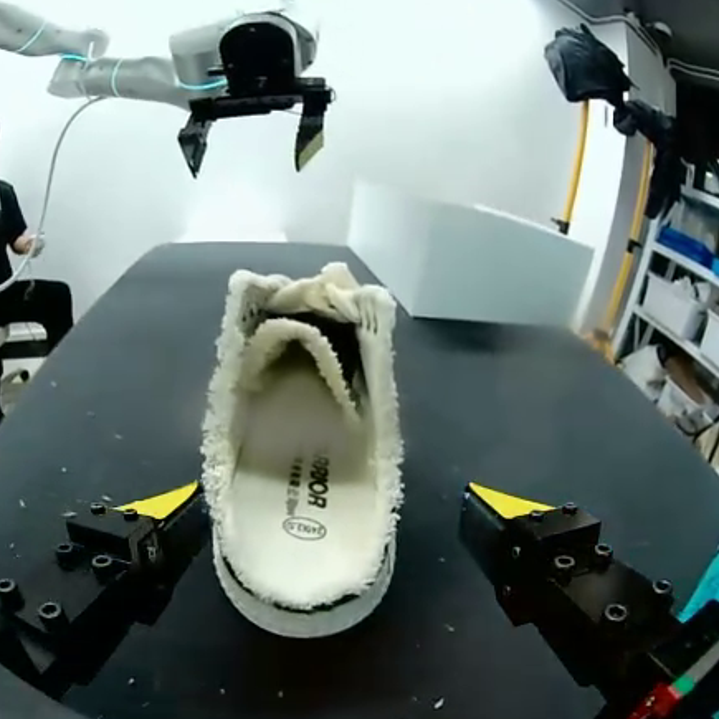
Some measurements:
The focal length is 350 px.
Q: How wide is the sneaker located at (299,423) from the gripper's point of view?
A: 7.9 cm
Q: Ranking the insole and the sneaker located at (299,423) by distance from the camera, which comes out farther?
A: the sneaker
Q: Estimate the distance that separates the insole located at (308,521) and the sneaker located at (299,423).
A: 4.9 cm
